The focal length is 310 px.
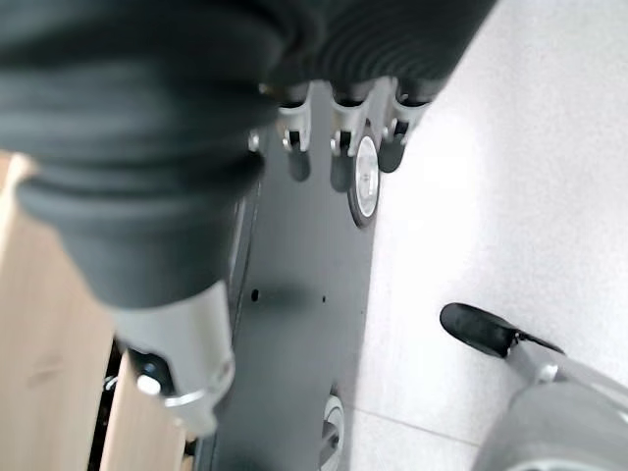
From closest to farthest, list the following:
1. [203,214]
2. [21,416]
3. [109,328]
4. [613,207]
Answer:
[203,214] → [21,416] → [109,328] → [613,207]

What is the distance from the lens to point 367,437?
1.975 ft

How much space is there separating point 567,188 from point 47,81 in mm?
681

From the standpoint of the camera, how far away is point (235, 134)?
0.056 meters

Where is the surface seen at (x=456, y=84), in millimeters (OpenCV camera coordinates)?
(306, -322, 603)

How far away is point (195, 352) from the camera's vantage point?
86 millimetres

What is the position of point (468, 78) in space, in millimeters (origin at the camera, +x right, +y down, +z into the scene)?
(325, -329, 596)

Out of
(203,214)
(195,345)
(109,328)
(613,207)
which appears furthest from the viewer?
(613,207)

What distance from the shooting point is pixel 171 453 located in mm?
198

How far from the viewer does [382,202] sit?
2.086 feet

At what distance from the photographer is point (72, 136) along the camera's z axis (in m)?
0.045

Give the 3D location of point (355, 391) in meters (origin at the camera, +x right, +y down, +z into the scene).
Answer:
(0.112, 0.279, 0.616)

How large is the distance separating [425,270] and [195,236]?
0.589m

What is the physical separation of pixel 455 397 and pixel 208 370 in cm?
59.2

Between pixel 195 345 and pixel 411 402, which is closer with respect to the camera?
pixel 195 345

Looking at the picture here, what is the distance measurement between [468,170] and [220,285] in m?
0.619

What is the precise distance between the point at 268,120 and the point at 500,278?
1.974ft

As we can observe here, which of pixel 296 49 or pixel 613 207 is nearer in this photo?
pixel 296 49

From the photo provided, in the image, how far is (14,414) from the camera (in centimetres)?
12.6

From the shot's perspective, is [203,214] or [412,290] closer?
[203,214]

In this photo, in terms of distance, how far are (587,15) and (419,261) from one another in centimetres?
52.2

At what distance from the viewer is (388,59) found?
7.2 centimetres

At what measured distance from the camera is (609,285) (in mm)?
481
